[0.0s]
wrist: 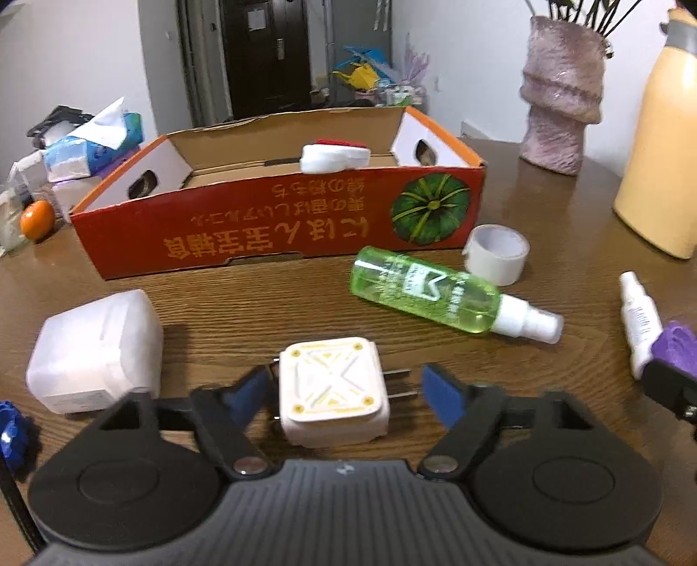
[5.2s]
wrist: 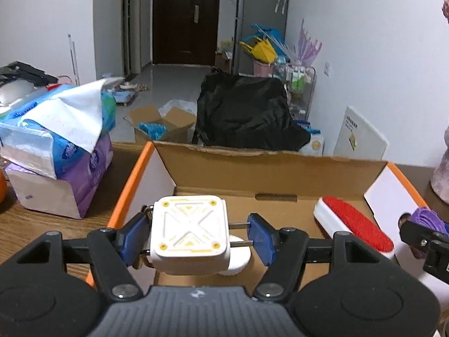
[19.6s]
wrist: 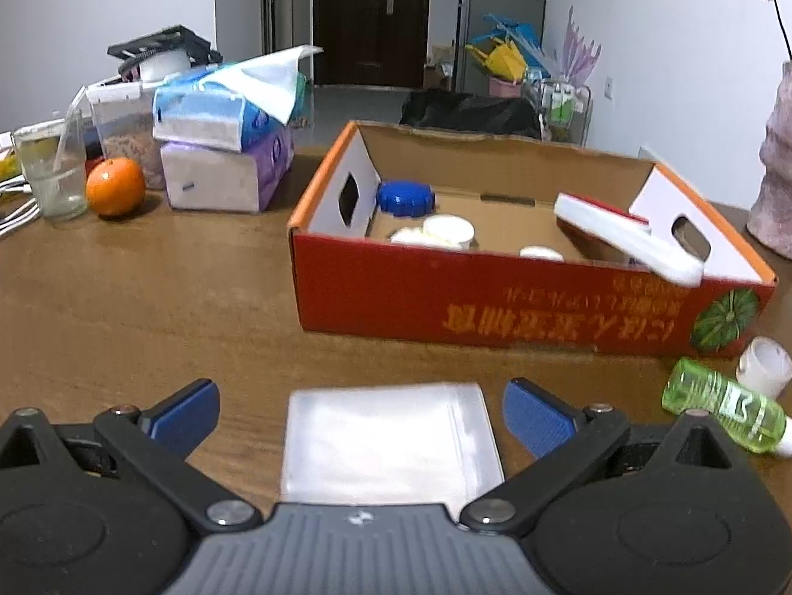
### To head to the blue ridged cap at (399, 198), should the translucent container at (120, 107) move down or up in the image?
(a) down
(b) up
a

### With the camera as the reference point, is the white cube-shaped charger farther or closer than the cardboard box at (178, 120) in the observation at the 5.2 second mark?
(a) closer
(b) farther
a

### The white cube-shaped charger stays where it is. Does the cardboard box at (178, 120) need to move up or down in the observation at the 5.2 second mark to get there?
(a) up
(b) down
b

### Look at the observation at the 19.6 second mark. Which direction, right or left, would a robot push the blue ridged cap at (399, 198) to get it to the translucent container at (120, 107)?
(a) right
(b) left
b

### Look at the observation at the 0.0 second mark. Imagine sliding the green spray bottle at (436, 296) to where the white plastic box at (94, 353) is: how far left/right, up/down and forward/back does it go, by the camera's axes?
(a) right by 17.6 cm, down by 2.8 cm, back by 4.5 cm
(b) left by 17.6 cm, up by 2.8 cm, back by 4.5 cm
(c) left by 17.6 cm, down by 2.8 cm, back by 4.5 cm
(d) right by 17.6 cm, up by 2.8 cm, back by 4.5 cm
c

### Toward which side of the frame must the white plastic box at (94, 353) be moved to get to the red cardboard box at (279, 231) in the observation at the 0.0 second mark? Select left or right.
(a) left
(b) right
b

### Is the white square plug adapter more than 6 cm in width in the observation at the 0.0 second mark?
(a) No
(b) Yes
a

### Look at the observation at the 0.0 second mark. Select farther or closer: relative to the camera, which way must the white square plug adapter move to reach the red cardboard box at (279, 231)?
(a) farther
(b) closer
a

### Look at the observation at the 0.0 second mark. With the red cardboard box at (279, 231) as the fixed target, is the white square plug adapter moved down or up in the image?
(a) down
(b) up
b

